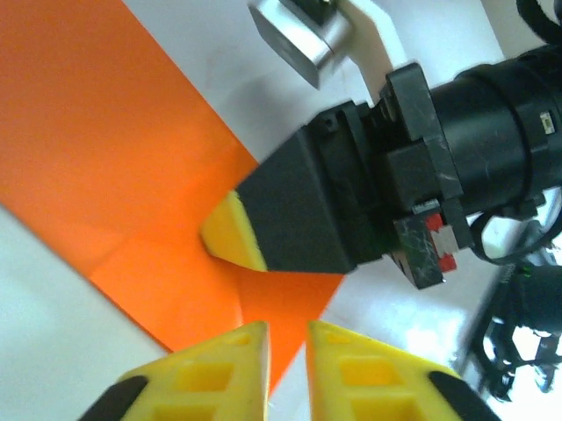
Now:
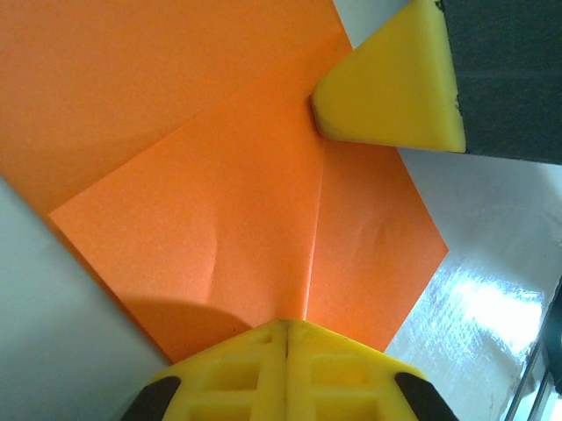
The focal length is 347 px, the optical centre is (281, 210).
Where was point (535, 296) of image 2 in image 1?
[454, 313]
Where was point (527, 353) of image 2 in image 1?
[452, 360]
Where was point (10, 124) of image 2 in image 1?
[66, 236]
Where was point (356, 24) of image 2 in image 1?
[257, 147]
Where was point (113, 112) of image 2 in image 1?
[113, 223]
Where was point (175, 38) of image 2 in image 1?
[143, 180]
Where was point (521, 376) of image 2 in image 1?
hidden
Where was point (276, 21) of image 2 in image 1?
[201, 158]
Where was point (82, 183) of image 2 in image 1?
[99, 260]
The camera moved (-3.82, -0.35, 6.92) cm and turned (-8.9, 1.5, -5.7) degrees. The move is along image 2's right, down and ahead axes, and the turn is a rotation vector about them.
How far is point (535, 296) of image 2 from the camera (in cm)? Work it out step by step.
Same point in image 1: (454, 313)
Lens distortion: small
Corrected for the turn = (454, 313) rotated by (8.9, -1.5, 5.7) degrees = (429, 271)
Parallax in x = 429 - 535 = -106 px
Pixels from centre = 429 - 281 = 148 px
Depth = (focal length * move right - pixels from centre * move ahead) / parallax = (347 * (-3.82) - 148 * 6.92) / (-106) = (-1325.54 - 1024.16) / (-106) = -2349.7 / (-106) = 22.2 cm
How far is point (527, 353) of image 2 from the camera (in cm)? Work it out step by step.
Same point in image 1: (452, 360)
Lens distortion: small
Corrected for the turn = (452, 360) rotated by (8.9, -1.5, 5.7) degrees = (420, 313)
Parallax in x = 420 - 527 = -107 px
Pixels from centre = 420 - 281 = 139 px
Depth = (focal length * move right - pixels from centre * move ahead) / parallax = (347 * (-3.82) - 139 * 6.92) / (-107) = (-1325.54 - 961.88) / (-107) = -2287.42 / (-107) = 21.4 cm
